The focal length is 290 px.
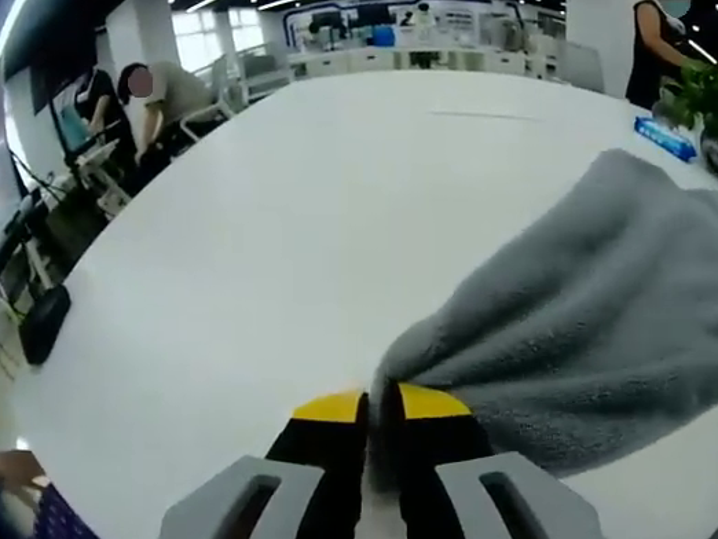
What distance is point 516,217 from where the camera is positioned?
0.198m

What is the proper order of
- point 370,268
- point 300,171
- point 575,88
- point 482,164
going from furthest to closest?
point 575,88, point 300,171, point 482,164, point 370,268

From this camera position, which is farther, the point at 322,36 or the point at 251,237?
the point at 322,36

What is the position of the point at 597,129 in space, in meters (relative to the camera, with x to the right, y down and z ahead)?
(0.434, -0.257, 0.354)

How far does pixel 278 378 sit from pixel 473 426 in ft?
0.323

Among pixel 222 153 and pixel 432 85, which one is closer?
pixel 222 153

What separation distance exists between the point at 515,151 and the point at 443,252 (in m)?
0.203

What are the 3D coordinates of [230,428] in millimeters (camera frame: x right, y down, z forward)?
(-65, 79, 119)

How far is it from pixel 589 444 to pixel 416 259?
14.7cm

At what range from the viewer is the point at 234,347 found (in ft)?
0.504

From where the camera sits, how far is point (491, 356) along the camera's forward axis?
11.6 centimetres

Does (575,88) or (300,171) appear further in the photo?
(575,88)

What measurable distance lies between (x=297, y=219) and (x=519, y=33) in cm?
348.2

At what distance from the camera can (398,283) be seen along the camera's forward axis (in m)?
0.170

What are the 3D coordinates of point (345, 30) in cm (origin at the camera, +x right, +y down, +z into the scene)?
(-29.5, -409.3, 377.9)

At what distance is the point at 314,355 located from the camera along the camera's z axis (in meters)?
0.145

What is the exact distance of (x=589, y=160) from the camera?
26.2cm

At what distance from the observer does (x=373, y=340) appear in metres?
0.147

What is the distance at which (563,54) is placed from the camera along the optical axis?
131.1 centimetres

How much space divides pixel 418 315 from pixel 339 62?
2538 mm

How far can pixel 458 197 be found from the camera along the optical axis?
22.6 cm

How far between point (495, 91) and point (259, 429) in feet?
2.410

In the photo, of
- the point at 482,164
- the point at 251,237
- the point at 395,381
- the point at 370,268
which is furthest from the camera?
the point at 482,164
